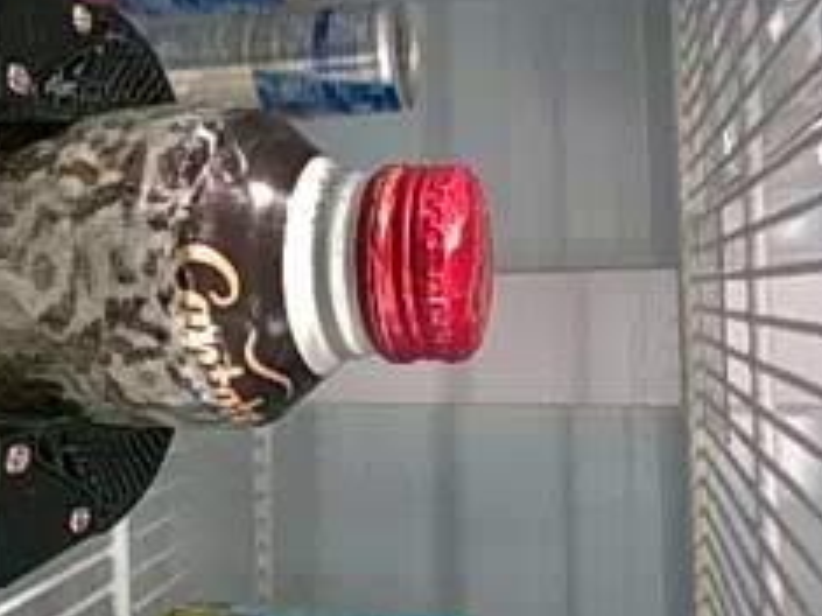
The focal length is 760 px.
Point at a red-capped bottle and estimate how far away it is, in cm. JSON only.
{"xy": [131, 271], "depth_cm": 12.3}
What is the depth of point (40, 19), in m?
0.134
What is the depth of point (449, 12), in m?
0.509
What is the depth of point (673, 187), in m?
0.478
